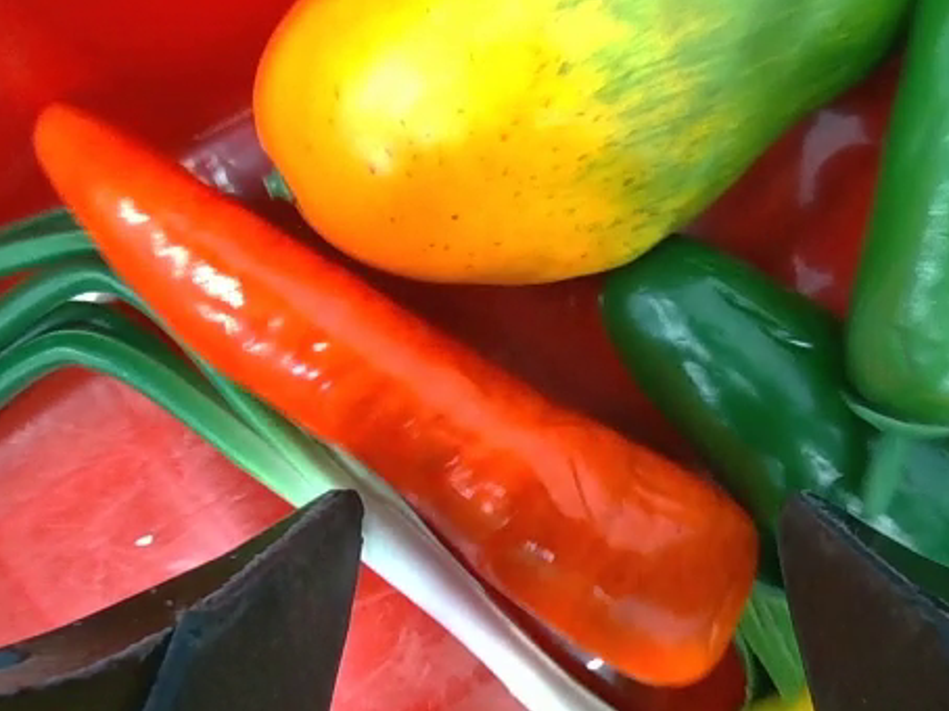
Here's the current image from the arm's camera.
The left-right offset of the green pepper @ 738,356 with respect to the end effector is 3.1 cm to the right.
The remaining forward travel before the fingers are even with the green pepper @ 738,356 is 2.0 cm.
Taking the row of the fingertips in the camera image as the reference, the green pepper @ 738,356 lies above it.
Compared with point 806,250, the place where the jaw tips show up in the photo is lower.
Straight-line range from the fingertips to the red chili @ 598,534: 1.1 cm.
